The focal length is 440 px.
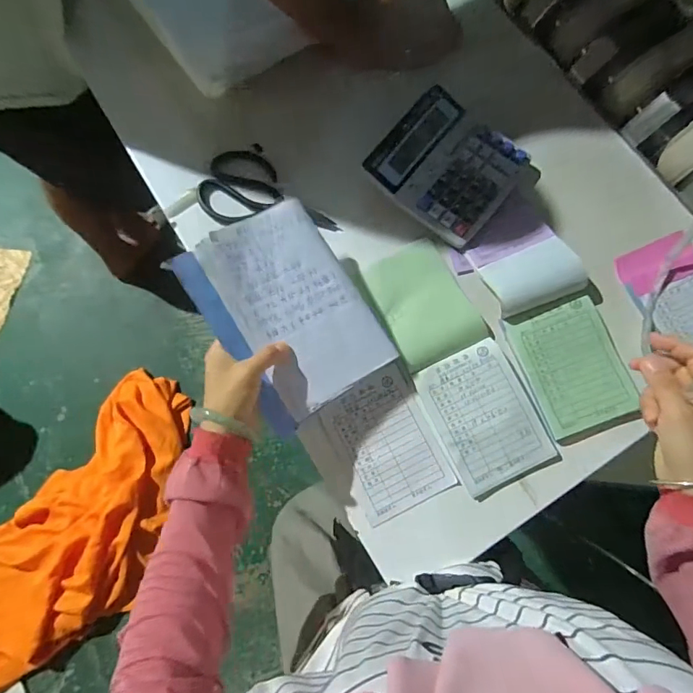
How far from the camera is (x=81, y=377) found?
1.378m

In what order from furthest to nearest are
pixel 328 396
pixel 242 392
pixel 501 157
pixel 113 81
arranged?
pixel 113 81 → pixel 501 157 → pixel 328 396 → pixel 242 392

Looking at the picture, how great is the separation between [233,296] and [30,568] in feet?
4.084

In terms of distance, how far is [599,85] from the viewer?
1.943 ft

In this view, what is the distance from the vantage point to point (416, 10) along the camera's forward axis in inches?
23.43

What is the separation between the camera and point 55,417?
1.340 metres

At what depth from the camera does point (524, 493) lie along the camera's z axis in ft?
1.559

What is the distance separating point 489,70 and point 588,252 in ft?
0.926

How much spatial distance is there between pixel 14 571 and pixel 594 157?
164.4 cm

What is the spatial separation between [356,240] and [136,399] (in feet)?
3.350

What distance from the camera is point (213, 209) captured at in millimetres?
559

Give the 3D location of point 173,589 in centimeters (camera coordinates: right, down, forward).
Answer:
(-13.7, 19.3, 34.7)

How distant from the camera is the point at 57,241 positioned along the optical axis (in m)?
1.434

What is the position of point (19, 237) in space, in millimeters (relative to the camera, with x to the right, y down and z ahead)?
(-1166, -388, 1557)

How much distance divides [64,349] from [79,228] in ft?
1.363

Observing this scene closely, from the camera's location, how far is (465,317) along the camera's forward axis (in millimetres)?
514

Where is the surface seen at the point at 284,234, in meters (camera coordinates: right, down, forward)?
(-0.066, -0.121, 0.470)

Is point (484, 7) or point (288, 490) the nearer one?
point (484, 7)

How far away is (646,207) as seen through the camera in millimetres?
565

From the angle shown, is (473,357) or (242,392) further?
(473,357)

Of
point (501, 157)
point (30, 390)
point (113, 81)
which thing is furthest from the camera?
point (30, 390)

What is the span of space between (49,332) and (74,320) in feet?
0.271

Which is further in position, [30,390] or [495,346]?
[30,390]
